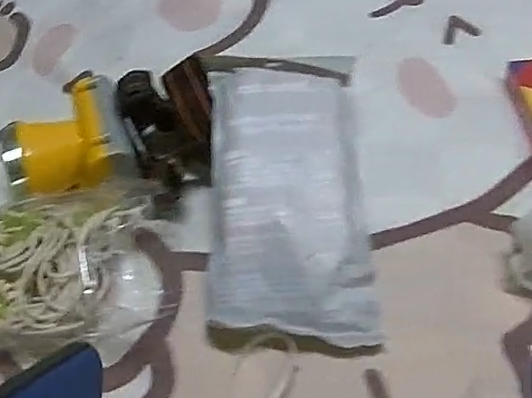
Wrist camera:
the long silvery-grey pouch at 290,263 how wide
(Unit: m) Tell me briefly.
Best guess: 0.066 m.

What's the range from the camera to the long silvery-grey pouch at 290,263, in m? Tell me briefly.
Estimated at 0.295 m.

